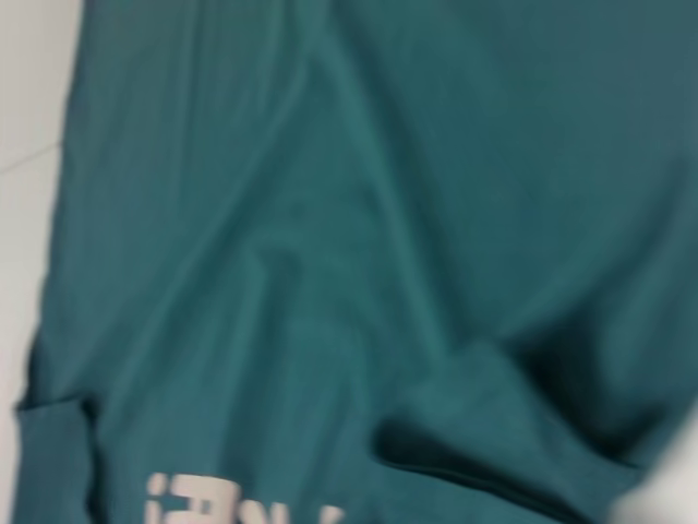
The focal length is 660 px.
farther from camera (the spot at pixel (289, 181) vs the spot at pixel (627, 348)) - the spot at pixel (289, 181)
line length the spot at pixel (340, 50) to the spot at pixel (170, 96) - 15.9 centimeters
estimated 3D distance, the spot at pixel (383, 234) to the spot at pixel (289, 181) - 8.0 centimeters
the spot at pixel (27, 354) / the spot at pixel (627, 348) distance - 45.1 centimeters
